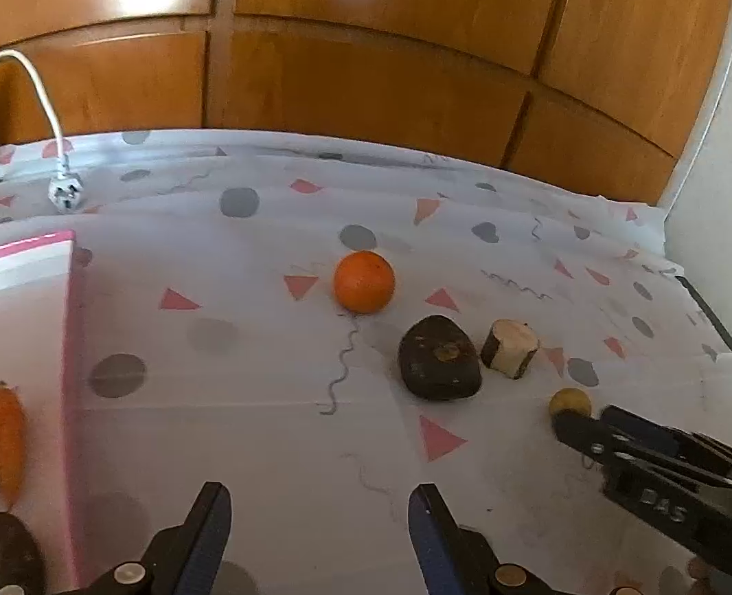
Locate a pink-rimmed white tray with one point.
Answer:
(69, 341)

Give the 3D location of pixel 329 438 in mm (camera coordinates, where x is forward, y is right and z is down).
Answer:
(183, -16, 64)

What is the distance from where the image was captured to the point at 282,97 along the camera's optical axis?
0.428m

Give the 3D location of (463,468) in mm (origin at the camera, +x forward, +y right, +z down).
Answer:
(189, 49, 81)

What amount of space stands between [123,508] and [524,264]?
0.372 m

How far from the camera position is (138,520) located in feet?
0.417

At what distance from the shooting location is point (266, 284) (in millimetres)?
265

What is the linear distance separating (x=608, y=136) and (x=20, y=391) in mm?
734

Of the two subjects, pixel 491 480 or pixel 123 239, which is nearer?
pixel 491 480

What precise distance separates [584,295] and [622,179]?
14.54 inches

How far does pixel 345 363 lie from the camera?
0.226 metres

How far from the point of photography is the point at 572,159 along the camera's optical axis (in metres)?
0.559

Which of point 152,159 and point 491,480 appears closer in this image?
point 491,480

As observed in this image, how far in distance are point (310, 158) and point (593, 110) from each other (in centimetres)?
42.0

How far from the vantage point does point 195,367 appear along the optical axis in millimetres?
195

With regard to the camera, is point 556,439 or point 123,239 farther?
point 123,239

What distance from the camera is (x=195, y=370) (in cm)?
19.4

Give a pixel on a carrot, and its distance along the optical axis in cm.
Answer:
(6, 441), 11.7 cm

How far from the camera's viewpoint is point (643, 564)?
0.526 ft
